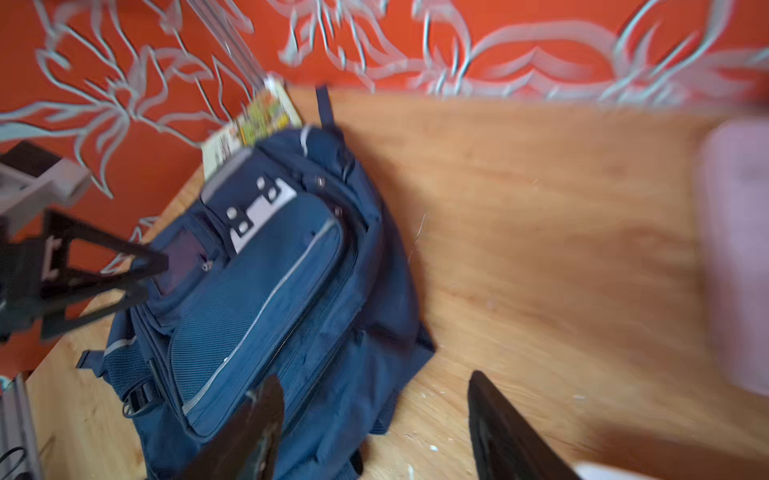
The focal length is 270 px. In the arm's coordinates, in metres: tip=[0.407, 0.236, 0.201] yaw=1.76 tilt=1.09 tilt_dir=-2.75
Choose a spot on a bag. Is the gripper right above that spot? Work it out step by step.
Bag: pixel (284, 294)
Spot straight below the gripper: (448, 405)
Error right in the image ≈ -0.137 m
Error up in the image ≈ 0.089 m
Image right, in the arm's axes = (cos(yaw), sin(yaw)) = (cos(1.76), sin(1.76)) = (-0.188, 0.982)
Image up, in the arm's axes = (-sin(yaw), cos(yaw)) = (-0.982, -0.188)
Move = error right × image right + error up × image up = -0.137 × (-0.188, 0.982) + 0.089 × (-0.982, -0.188) = (-0.062, -0.151) m
New position = tip + move = (0.407, 0.236) + (-0.062, -0.151) = (0.345, 0.085) m
Length of the move = √((-0.062)² + (-0.151)²) = 0.163 m
Lined up (within 0.02 m)? 0.163 ≥ 0.02, so no
